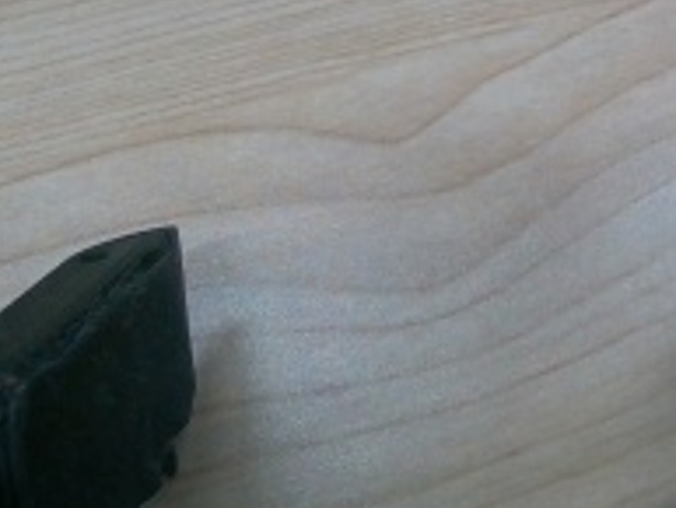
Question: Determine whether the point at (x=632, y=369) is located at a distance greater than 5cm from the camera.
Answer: Yes

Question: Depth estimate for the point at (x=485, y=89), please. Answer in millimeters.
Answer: Around 151mm

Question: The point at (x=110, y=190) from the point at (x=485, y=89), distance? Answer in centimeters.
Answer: Around 7.5cm

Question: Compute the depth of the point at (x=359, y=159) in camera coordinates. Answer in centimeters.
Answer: Around 14.8cm

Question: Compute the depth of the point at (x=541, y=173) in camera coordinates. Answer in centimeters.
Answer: Around 14.2cm

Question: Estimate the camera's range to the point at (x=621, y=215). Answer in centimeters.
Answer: Around 13.7cm

